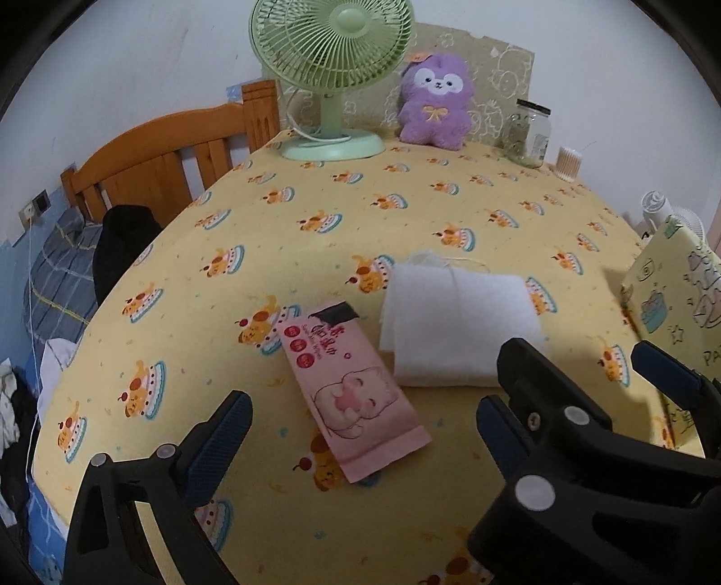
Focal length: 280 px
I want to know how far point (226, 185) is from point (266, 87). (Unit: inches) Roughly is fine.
The distance is about 13 inches.
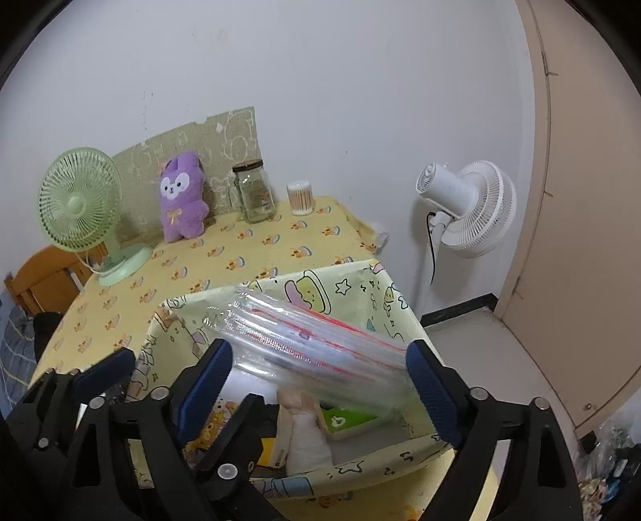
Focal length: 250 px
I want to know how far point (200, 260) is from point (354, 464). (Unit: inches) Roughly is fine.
The distance is about 18 inches.
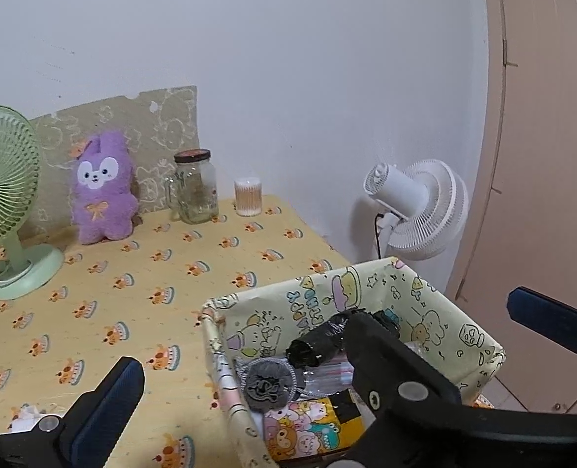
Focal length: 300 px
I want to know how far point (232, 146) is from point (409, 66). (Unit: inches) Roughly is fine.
The distance is about 24 inches.
